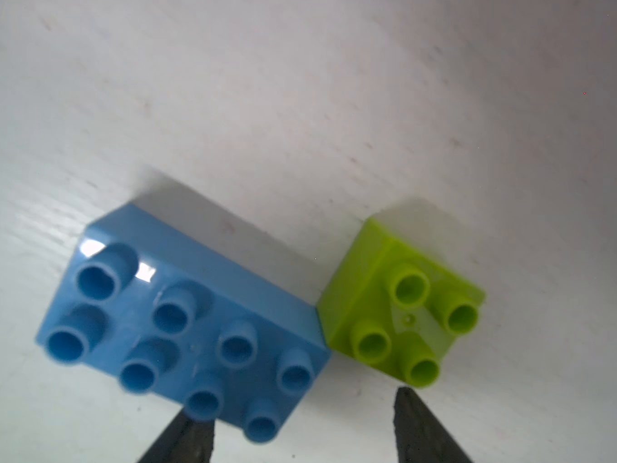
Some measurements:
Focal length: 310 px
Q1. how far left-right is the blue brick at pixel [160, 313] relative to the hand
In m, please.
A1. left by 0.032

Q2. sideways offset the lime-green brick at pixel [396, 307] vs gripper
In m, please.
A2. right by 0.026

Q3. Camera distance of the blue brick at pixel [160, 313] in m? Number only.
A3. 0.070

